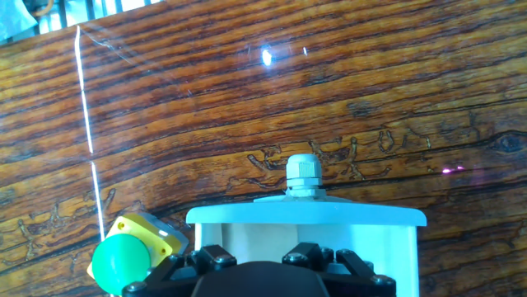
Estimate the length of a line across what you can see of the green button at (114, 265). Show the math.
Actual size ≈ 5.7 cm
Edges: (95, 278), (145, 246)
Size in the image = sqrt((145 - 95)^2 + (278 - 246)^2) = 59 px
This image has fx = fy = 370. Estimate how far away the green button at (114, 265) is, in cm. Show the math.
Depth = focal length * actual size / size in the image = 370 * 5.7 / 59 = 35.7 cm
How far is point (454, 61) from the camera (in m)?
0.448
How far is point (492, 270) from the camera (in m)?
0.419
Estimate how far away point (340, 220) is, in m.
0.257
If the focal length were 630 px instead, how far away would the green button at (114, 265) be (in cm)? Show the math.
Depth = focal length * actual size / size in the image = 630 * 5.7 / 59 = 60.9 cm
